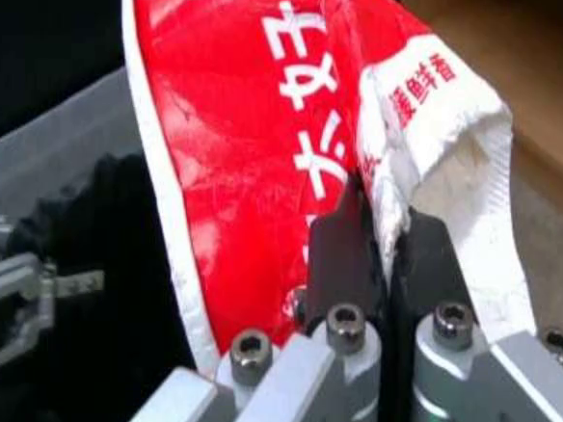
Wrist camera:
Operator: When you look at this picture and think about how far things are from the camera, which would you say is nearer, the surface at (86, 194) or the surface at (41, 171)?
Robot: the surface at (86, 194)
Operator: From the camera, how far is the surface at (306, 118), in mm? A rough figure will do.
Robot: It's about 145 mm away.
Operator: Quick sanity check: the surface at (463, 16) more than 1000 mm out from the camera? Yes or no?
Robot: no
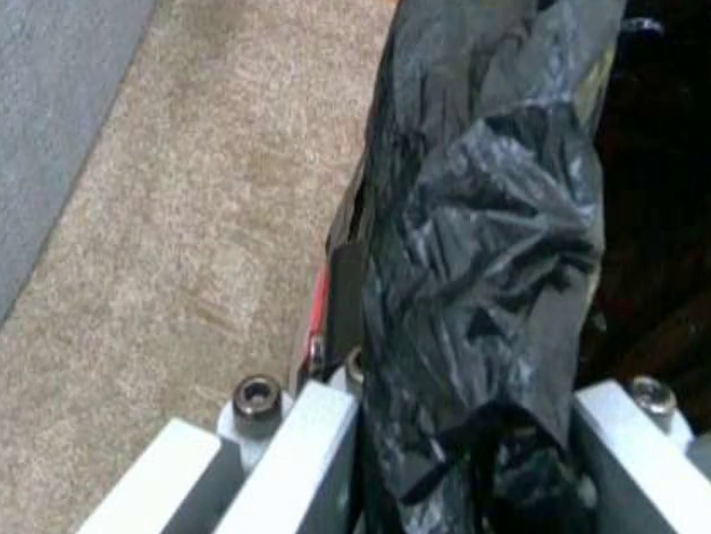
Operator: When you look at this picture and think about how far things are from the camera, which would you say is nearer, the surface at (107, 353) or the surface at (461, 316)?
Robot: the surface at (461, 316)
Operator: From the camera, how far is the surface at (183, 145), in mm? A rough figure will do.
Robot: It's about 493 mm away.
Operator: Quick sanity check: the surface at (49, 250) more than 700 mm out from the camera? Yes or no?
Robot: no
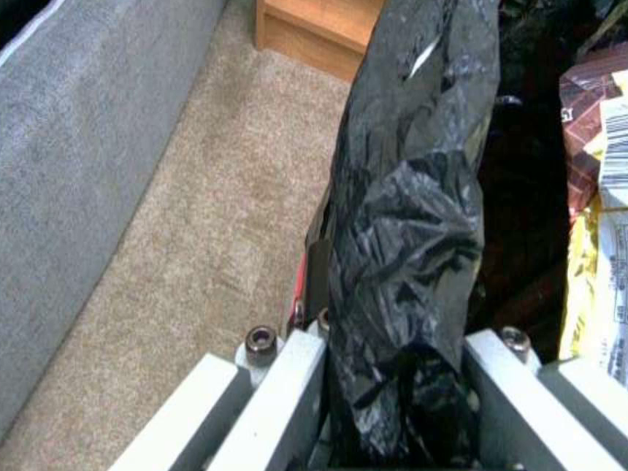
Operator: When you look at this picture and think about how far things are from the camera, which would you say is nearer, the surface at (289, 243) or the surface at (119, 162)?
Robot: the surface at (119, 162)
Operator: From the camera, how far is the surface at (341, 85), in mm? A rough figure will do.
Robot: It's about 632 mm away.
Operator: Quick sanity check: the surface at (55, 52) more than 200 mm out from the camera? Yes or no?
Robot: yes
